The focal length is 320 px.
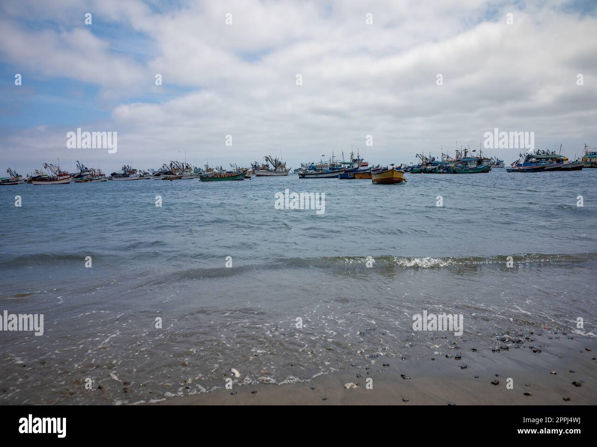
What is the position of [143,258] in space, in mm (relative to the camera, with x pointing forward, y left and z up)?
(13643, 6710, -1506)

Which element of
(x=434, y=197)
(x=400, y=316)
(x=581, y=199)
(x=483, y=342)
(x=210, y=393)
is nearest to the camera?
(x=210, y=393)

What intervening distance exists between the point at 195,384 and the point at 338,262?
830cm

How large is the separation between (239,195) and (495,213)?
129ft

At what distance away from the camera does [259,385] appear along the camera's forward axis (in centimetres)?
490

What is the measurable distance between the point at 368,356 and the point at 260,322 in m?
2.69

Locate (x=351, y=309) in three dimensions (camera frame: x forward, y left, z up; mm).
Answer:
(7925, -1331, -2172)

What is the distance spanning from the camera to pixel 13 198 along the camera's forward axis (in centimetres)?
5820

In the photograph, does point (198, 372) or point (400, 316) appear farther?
point (400, 316)

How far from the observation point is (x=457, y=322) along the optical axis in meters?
6.96

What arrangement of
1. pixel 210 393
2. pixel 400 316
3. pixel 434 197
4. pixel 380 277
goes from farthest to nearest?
pixel 434 197, pixel 380 277, pixel 400 316, pixel 210 393

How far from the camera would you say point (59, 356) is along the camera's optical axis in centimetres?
592

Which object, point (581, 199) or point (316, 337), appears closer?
point (316, 337)

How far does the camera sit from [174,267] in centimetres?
1224

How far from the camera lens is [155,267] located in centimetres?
1227

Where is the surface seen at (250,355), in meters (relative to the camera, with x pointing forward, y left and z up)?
(5.81, 0.88, -2.43)

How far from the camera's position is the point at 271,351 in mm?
5947

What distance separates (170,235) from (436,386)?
56.2 ft

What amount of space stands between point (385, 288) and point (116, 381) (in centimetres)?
713

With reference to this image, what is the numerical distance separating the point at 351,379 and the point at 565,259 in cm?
1171

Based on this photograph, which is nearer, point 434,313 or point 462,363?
point 462,363

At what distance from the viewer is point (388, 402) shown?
4.40 metres

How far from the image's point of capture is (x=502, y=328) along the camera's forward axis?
21.7ft
